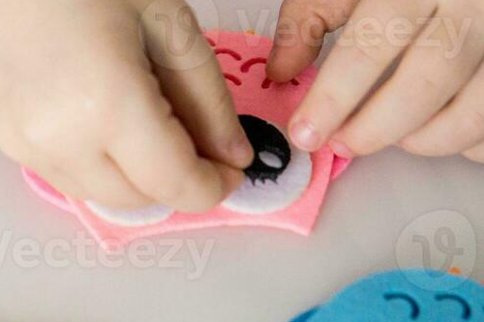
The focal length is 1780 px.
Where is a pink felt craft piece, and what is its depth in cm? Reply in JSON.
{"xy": [248, 102], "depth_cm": 49.8}
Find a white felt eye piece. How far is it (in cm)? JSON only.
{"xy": [275, 186], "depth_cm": 47.4}
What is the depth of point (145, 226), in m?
0.470
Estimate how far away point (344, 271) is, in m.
0.463
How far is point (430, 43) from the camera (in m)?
0.475
